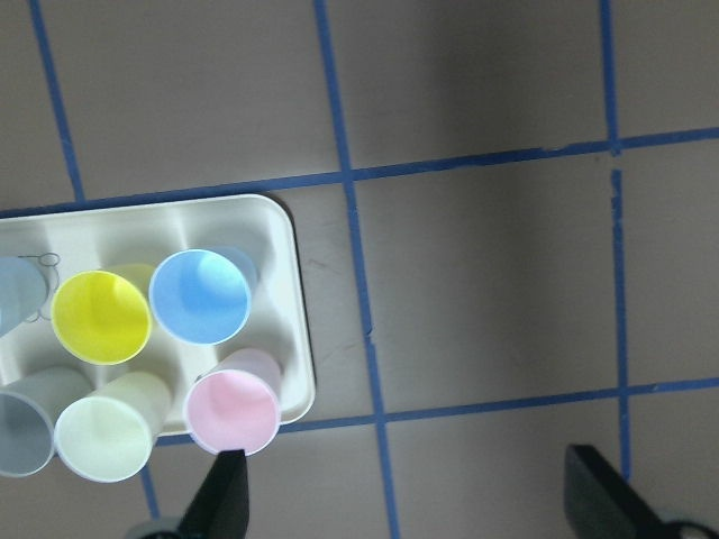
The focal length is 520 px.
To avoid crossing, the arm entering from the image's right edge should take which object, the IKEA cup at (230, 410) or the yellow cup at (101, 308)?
the IKEA cup
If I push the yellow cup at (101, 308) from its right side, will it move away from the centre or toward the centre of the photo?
away from the centre
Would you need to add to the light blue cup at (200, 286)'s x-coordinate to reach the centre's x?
yes
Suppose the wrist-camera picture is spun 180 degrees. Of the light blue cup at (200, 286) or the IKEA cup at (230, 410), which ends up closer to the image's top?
the IKEA cup
